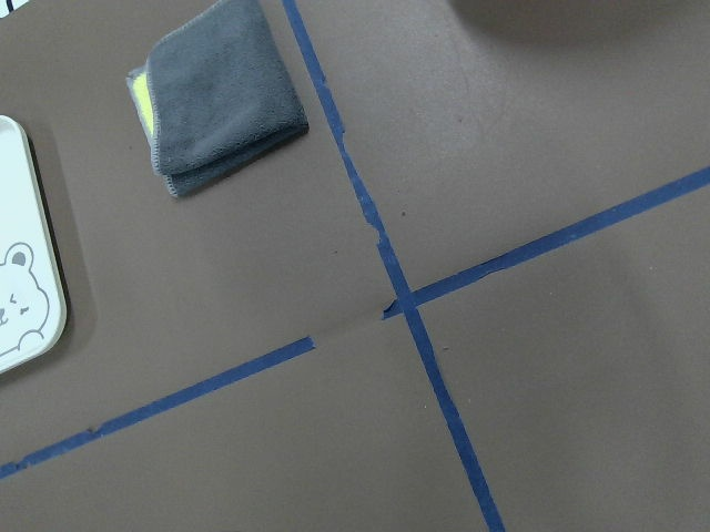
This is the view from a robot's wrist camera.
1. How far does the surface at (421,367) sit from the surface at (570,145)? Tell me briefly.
Roughly 17.2 cm in a straight line.
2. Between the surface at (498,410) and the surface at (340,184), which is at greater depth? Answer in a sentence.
The surface at (340,184) sits farther back.
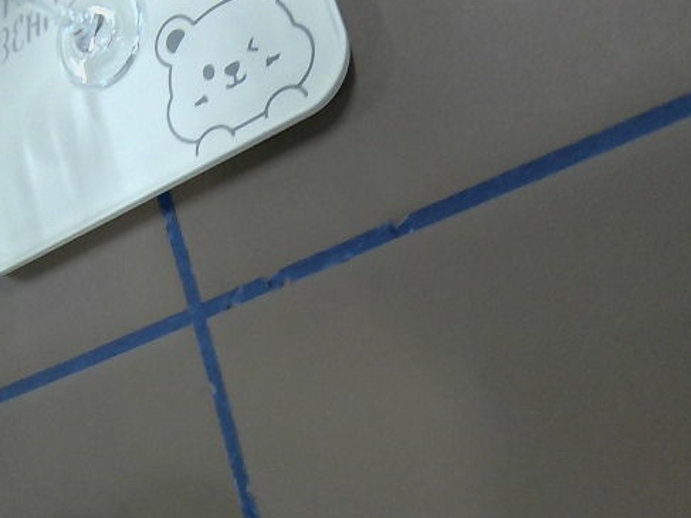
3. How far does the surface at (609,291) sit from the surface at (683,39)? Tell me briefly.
Roughly 11.6 cm in a straight line.
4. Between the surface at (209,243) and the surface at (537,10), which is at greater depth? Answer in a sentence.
The surface at (209,243) sits farther back.
